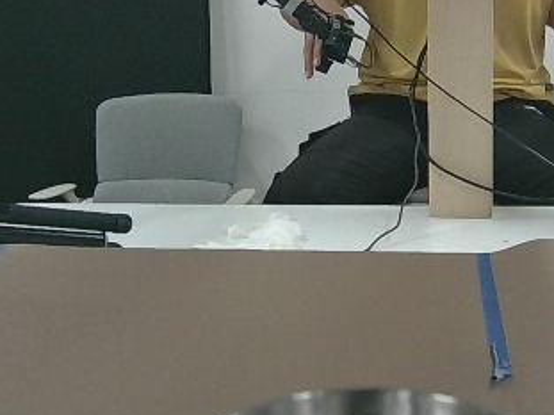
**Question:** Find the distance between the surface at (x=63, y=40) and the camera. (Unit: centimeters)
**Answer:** 250.7 cm

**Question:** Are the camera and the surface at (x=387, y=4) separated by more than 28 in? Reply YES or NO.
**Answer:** YES

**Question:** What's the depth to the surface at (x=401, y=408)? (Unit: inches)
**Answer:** 4.5 in

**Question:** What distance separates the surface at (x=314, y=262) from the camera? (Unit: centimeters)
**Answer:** 63.7 cm

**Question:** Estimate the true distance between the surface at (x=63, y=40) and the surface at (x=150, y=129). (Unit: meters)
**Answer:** 0.432 m

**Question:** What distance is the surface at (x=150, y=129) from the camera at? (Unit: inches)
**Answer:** 92.6 in

